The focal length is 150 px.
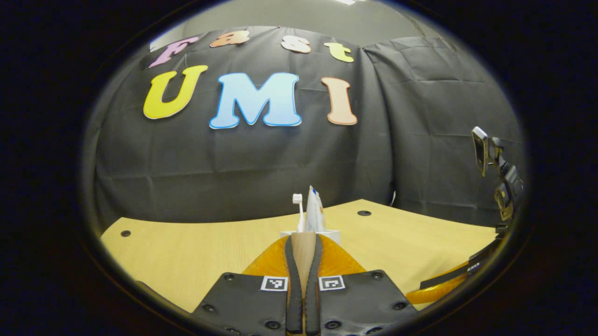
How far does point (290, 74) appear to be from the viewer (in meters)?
0.761

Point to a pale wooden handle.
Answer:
(303, 249)

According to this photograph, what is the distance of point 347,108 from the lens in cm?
88.7

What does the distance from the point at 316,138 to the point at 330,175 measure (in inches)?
10.08

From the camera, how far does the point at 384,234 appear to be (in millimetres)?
444

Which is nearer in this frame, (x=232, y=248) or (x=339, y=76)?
(x=232, y=248)

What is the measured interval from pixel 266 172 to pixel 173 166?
1.602 feet

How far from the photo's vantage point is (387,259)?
0.974 ft

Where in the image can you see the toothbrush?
(298, 199)

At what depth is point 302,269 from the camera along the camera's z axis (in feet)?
0.239

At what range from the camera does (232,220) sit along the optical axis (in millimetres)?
656

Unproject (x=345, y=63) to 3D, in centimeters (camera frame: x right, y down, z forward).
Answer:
(38.2, -99.4, 88.0)

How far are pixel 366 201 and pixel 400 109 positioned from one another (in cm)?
82.0

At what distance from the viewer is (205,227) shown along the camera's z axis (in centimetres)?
53.2

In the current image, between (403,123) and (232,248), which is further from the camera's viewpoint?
(403,123)

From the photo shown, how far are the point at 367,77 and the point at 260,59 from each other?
867 millimetres

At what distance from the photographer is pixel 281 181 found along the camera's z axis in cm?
75.4

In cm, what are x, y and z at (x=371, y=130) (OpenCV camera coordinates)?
(51.7, -32.4, 94.6)

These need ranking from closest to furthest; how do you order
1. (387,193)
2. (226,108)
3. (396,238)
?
(396,238), (226,108), (387,193)
